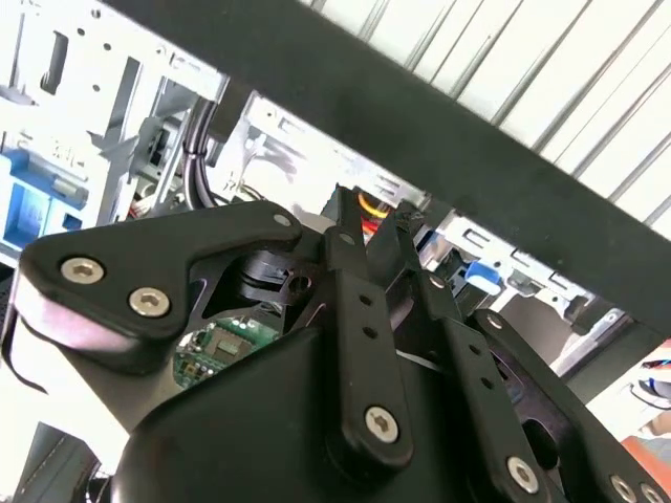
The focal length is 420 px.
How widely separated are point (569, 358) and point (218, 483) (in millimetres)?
206

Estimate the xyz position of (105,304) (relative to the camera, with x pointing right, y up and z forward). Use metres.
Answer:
(-0.036, -0.009, 0.065)

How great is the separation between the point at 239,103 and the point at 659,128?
0.331m

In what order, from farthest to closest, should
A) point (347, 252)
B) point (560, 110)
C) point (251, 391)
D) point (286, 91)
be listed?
point (560, 110) > point (286, 91) > point (347, 252) > point (251, 391)

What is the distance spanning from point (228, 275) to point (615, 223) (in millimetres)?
156

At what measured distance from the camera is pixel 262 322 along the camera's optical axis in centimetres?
39.5

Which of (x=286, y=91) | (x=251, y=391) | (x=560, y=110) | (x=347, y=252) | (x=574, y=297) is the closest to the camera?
(x=251, y=391)

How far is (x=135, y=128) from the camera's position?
0.177 m

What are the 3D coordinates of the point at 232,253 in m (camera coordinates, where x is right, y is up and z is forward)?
(-0.024, -0.001, 0.096)

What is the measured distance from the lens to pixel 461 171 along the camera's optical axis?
0.164 metres

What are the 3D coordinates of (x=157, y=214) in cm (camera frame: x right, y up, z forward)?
(-11.4, 2.3, 26.8)

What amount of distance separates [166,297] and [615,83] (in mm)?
358

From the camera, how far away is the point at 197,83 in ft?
0.533

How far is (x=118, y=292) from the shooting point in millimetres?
68

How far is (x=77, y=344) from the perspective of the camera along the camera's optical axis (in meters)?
0.065

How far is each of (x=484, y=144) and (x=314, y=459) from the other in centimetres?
13.6

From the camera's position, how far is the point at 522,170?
0.162 m

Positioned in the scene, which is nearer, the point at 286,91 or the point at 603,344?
the point at 286,91

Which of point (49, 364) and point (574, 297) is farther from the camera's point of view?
point (574, 297)

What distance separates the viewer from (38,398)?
7.5 cm

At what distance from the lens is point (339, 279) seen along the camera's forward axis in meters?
0.095

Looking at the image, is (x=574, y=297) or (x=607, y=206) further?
(x=574, y=297)

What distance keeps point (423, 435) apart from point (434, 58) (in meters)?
0.291
